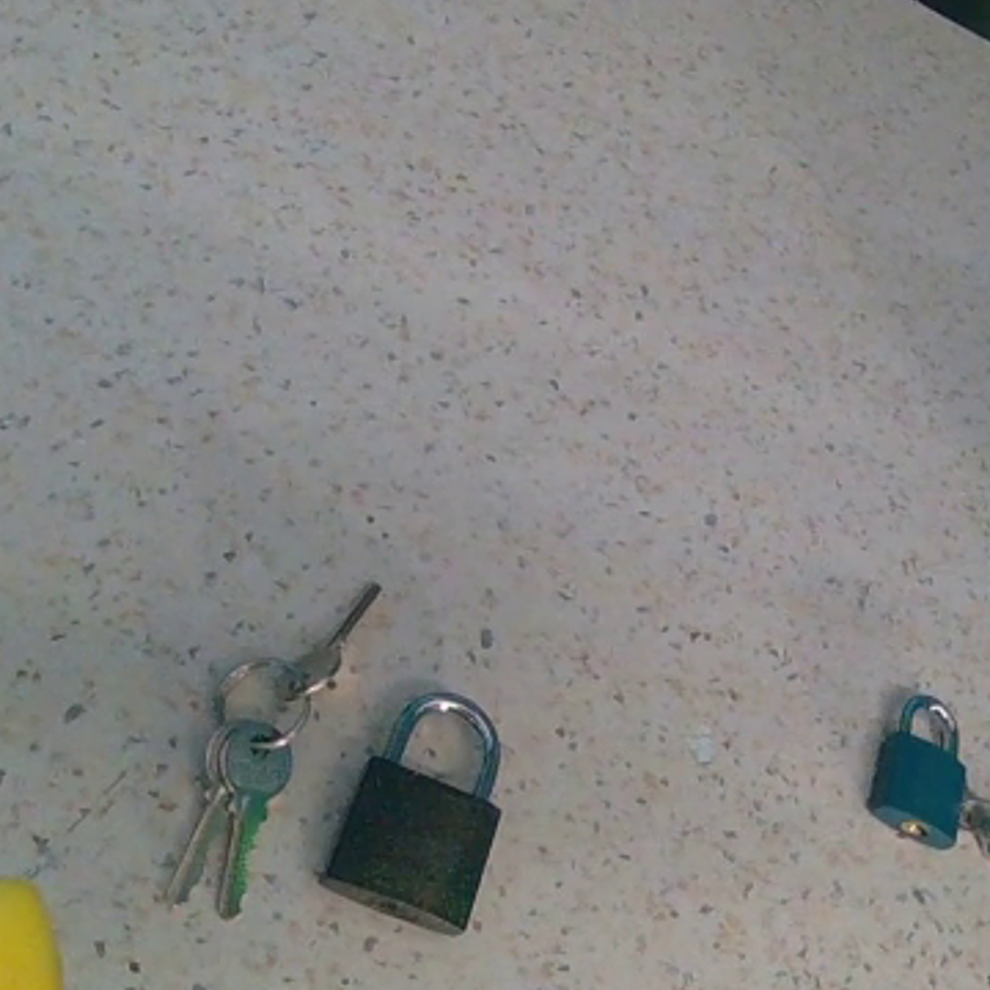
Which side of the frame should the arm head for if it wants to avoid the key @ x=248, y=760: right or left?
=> right
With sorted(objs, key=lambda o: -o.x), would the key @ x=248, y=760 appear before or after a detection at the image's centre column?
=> after
